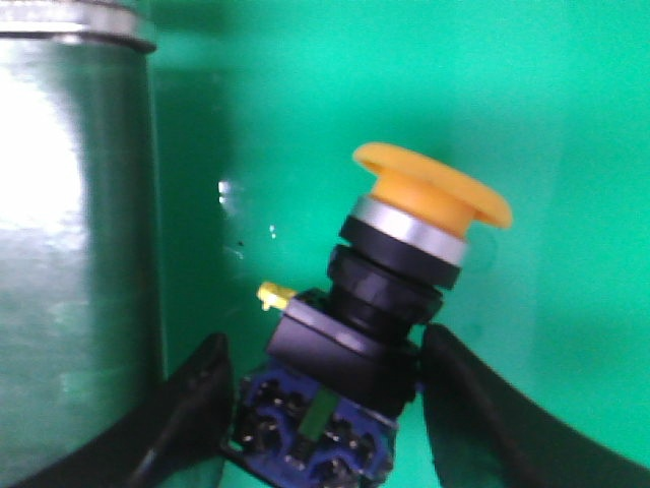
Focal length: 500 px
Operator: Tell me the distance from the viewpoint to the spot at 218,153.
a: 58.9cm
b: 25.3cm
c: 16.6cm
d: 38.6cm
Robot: c: 16.6cm
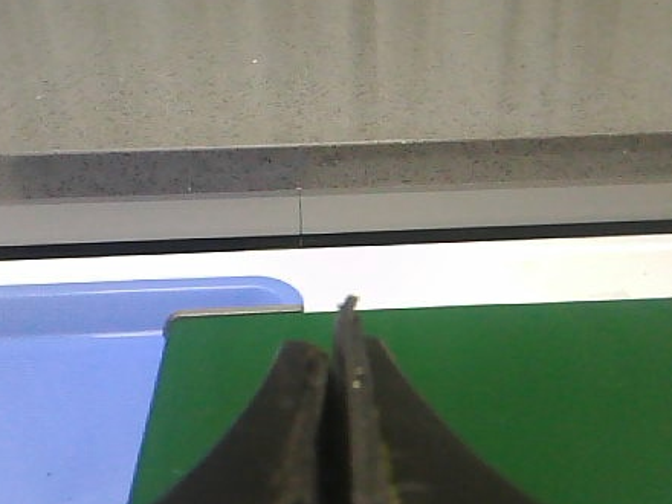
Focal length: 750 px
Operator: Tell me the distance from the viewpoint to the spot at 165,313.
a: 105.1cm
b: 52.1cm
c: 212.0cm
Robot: b: 52.1cm
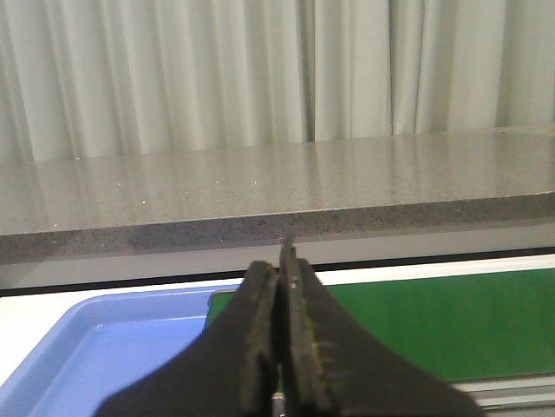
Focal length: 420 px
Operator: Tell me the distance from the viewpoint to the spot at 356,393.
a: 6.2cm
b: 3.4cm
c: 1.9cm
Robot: a: 6.2cm
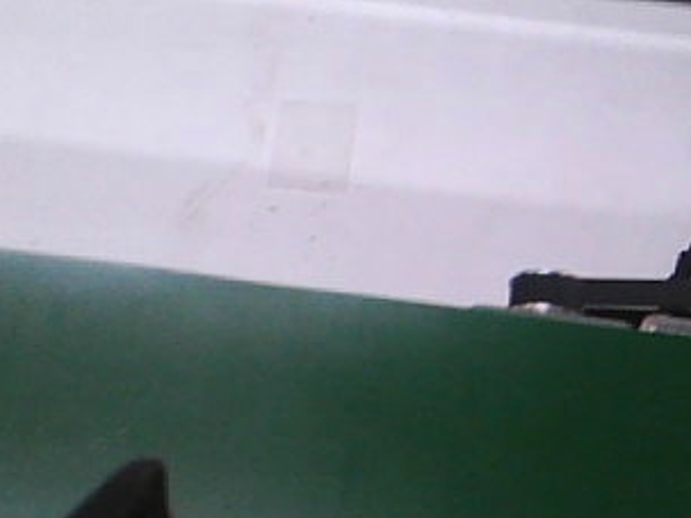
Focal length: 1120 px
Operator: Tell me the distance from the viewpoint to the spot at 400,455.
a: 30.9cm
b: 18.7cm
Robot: a: 30.9cm
